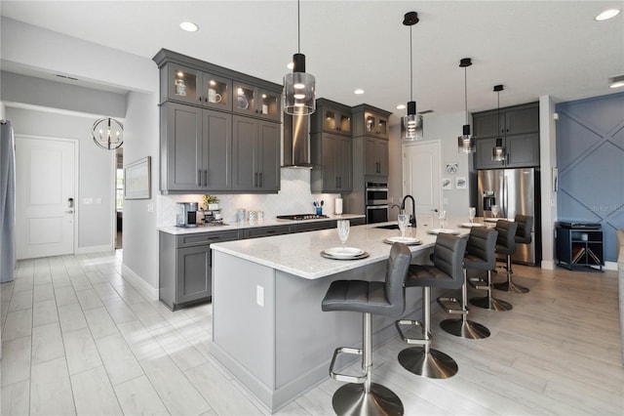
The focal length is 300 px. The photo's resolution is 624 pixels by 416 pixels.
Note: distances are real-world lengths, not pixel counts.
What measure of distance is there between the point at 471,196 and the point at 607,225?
211 cm

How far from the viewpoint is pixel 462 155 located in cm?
599

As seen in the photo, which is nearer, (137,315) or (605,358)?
(605,358)

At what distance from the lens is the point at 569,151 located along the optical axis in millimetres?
5430

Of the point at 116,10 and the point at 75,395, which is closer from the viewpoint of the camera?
the point at 75,395

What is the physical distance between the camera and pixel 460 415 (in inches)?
68.4

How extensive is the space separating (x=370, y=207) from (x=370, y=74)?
99.5 inches

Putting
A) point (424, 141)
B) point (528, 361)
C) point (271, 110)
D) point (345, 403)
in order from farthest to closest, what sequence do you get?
point (424, 141), point (271, 110), point (528, 361), point (345, 403)

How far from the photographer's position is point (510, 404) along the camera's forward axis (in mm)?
1822

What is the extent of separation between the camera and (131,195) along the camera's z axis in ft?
15.1

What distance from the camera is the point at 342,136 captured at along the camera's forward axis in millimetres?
5750

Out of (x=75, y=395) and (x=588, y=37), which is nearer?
(x=75, y=395)

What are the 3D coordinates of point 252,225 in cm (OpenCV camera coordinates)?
(-79, 22, 395)

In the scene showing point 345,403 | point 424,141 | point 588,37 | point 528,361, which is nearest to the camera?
point 345,403

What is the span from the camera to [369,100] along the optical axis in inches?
213

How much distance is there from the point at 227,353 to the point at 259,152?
2.91 m

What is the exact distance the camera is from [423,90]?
15.7ft

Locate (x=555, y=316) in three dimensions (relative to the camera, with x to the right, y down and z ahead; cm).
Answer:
(253, 113, 314)

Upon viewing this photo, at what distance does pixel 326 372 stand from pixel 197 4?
3141 millimetres

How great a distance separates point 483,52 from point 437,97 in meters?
1.63

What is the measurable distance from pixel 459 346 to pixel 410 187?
15.4ft

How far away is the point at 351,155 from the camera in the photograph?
5.91 metres

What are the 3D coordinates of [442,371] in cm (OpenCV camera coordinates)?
(93, 116, 214)
